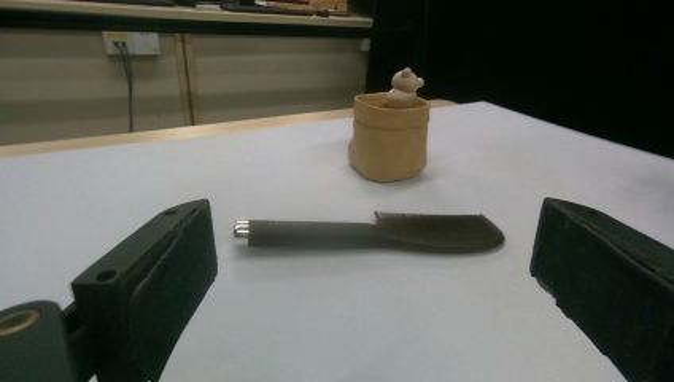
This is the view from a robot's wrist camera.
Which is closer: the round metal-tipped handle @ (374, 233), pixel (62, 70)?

The round metal-tipped handle @ (374, 233)

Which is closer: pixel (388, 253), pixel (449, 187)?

Pixel (388, 253)

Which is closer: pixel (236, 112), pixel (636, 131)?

Pixel (636, 131)

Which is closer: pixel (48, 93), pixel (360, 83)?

Pixel (48, 93)

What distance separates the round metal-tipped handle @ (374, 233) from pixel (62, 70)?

1356mm

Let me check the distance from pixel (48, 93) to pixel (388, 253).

1391mm

